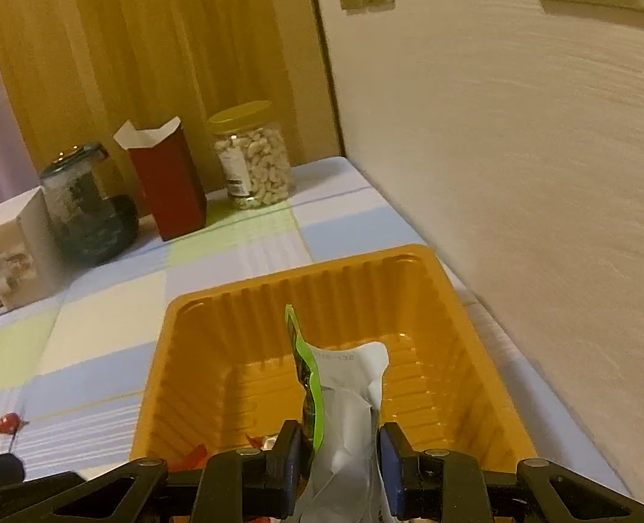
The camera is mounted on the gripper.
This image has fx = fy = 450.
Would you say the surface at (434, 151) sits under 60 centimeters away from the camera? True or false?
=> True
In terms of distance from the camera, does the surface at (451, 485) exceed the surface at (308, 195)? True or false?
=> False
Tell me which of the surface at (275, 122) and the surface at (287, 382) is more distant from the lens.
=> The surface at (275, 122) is the more distant one.
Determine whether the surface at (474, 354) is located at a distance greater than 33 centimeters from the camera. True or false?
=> False
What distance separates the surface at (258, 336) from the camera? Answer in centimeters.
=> I'd estimate 35.7 centimeters.
